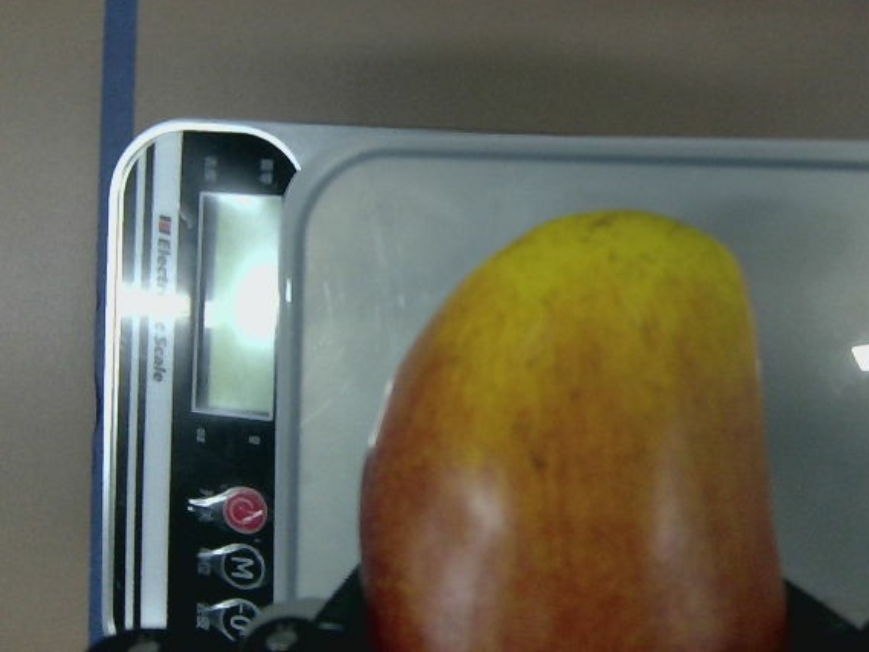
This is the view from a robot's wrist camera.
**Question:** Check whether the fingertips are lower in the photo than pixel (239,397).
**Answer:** yes

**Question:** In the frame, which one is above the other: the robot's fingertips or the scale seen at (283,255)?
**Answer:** the scale seen at (283,255)

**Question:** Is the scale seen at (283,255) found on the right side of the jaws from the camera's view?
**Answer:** no

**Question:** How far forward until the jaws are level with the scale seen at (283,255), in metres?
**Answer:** 0.009 m

